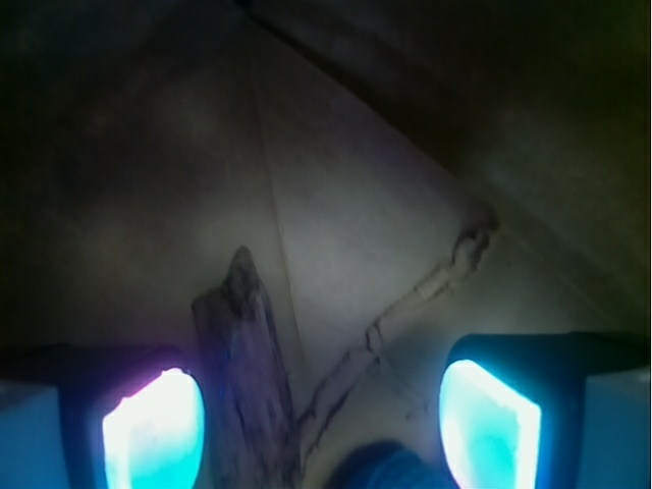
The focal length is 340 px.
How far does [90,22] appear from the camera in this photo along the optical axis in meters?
0.090

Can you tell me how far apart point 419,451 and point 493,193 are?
9.0 centimetres

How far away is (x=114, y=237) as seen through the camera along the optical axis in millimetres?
93

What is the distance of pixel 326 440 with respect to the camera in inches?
4.10

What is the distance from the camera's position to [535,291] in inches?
4.50

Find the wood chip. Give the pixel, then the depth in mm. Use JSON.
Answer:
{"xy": [245, 357], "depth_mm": 98}

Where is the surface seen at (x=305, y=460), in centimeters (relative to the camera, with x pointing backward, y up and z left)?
(-10.3, -6.7, 0.1)

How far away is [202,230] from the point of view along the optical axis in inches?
3.82

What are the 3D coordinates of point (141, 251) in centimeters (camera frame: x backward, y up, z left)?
(-9.4, 0.0, 4.8)

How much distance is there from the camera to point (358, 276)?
0.104 meters

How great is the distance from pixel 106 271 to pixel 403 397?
0.325 ft

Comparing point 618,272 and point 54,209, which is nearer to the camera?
point 54,209

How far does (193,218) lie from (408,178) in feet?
0.219

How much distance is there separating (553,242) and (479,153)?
0.043 metres

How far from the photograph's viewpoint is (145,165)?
9.4cm

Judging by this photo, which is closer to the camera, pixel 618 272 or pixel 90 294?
pixel 90 294

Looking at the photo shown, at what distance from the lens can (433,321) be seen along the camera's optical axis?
10.8 centimetres
